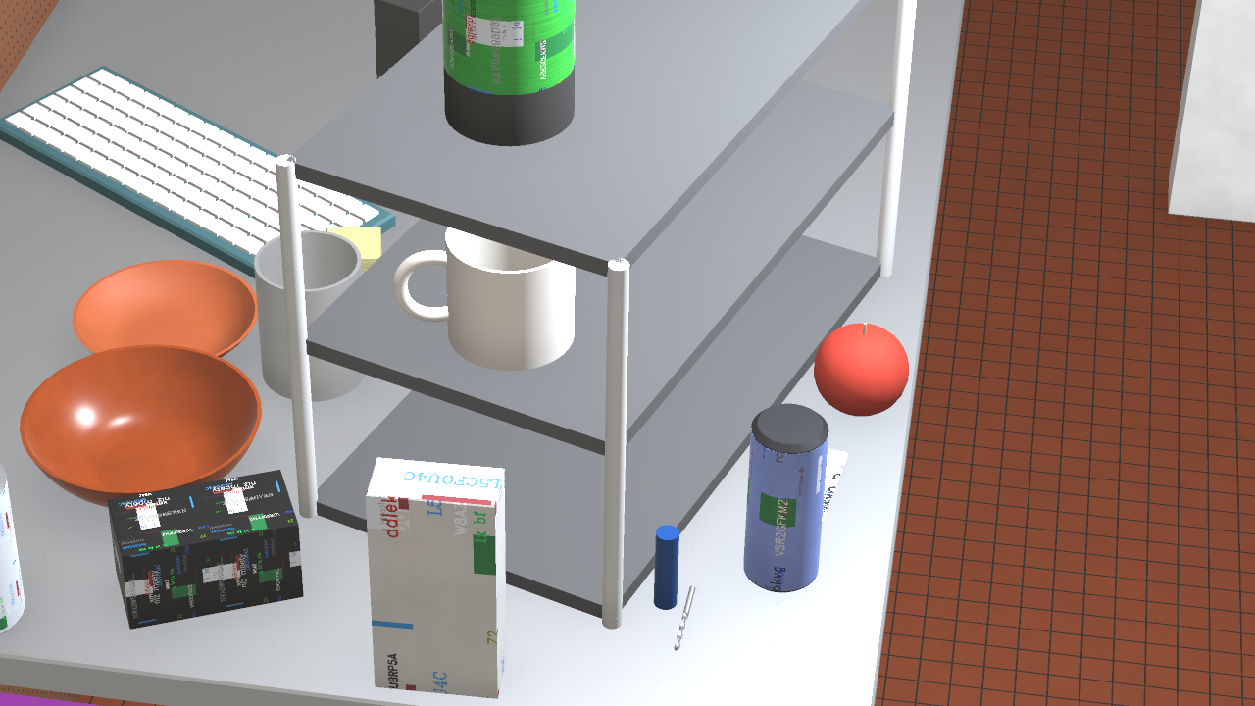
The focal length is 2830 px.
The real width of the can @ (785, 497) is roughly 5 cm.
The overall length of the bowl @ (167, 308) works out to 14 cm.
As far as I can tell, the mug @ (497, 302) is 190 cm from the camera.
In this image, the depth of the can @ (785, 497) is roughly 193 cm.
The bowl @ (167, 308) sits 224 cm from the camera.
